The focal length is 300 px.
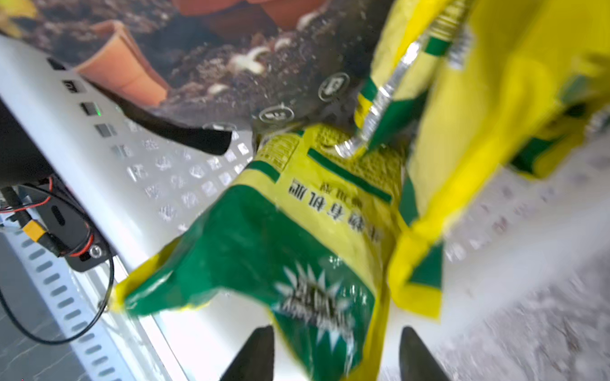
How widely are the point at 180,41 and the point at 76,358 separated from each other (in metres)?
0.308

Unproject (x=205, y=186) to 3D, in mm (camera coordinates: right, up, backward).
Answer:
(-51, 3, -166)

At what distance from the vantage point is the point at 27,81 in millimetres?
125

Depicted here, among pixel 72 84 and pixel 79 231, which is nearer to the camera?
pixel 72 84

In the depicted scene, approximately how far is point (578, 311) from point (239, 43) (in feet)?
0.874

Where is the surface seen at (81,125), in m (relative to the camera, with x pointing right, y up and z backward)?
(-0.087, 0.024, -0.129)

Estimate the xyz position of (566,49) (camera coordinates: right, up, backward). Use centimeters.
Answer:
(5.0, 2.5, -5.1)

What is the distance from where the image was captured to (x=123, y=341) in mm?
277

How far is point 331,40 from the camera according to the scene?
100 millimetres

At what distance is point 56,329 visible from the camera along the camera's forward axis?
11.38 inches

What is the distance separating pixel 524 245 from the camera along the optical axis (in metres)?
0.099

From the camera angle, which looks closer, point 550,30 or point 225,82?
point 550,30

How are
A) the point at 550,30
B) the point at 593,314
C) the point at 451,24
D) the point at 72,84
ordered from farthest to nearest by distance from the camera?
the point at 593,314, the point at 72,84, the point at 451,24, the point at 550,30

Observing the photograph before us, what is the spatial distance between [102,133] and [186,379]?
0.219m

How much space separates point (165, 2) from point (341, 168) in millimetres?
74

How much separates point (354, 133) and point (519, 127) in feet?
0.243

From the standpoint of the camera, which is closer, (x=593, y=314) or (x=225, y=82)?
(x=225, y=82)

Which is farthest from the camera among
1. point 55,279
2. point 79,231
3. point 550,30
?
point 55,279

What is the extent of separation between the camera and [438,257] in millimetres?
108

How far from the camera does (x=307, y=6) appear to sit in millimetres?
87

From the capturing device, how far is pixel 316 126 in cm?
13.2

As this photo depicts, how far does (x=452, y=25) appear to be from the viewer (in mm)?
79

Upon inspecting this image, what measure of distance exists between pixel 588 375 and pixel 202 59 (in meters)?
0.309
